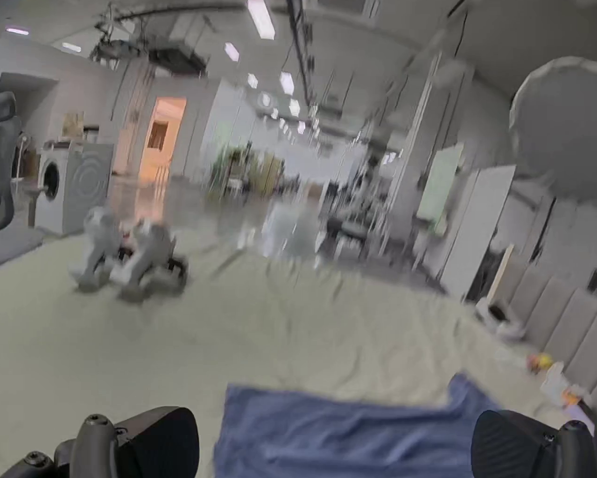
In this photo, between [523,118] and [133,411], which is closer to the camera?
[133,411]

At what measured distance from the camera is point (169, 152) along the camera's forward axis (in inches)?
255.61

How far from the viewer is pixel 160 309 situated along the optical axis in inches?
20.83

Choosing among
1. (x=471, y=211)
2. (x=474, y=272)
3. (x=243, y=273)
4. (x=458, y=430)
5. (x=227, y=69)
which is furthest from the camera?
(x=227, y=69)

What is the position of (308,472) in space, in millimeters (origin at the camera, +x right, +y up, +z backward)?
(1, -290, -245)

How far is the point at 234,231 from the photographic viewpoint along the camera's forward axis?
11.472 feet

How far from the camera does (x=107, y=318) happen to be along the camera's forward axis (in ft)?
1.447

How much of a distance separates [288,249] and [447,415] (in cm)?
297.5

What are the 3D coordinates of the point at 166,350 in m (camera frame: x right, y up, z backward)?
(-0.243, -0.186, -0.415)

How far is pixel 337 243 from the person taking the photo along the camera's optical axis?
4.092 meters

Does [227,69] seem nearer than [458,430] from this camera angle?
No

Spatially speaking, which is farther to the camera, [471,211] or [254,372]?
[471,211]

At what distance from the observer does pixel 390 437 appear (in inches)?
12.67

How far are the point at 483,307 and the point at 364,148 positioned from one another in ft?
22.088

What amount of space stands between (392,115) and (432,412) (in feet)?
25.477

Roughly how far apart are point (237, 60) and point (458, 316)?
25.887 feet

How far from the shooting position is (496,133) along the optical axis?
17.865 ft

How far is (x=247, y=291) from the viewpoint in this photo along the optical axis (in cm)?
72.3

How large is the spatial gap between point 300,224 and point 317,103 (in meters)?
4.122

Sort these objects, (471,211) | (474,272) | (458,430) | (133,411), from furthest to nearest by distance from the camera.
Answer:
(471,211), (474,272), (458,430), (133,411)

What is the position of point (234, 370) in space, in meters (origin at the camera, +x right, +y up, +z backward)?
(-0.118, -0.220, -0.412)

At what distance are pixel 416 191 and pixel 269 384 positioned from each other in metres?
6.094

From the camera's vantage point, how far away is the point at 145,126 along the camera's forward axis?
618.8cm
